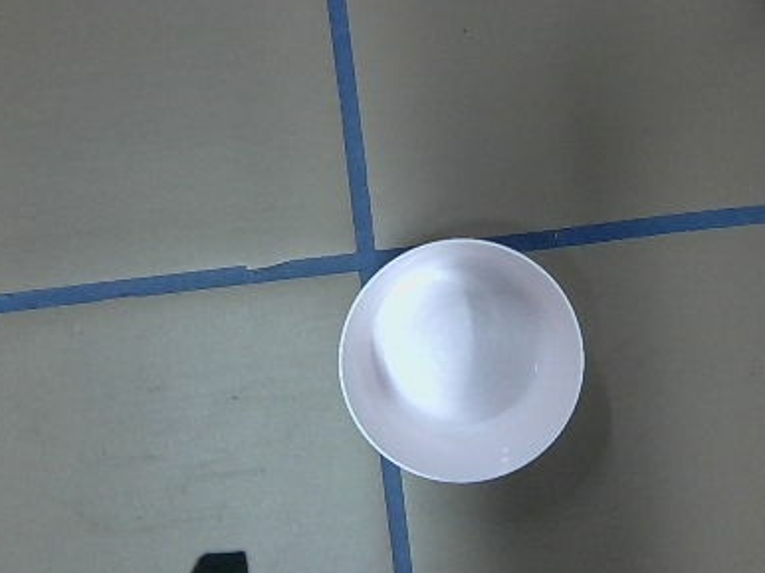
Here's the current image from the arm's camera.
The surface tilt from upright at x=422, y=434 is 22 degrees.
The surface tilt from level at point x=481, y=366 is 2 degrees.
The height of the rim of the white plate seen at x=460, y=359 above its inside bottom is 0.042 meters.
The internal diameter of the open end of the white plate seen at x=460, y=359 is 0.112 meters.
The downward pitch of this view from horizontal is 83 degrees.
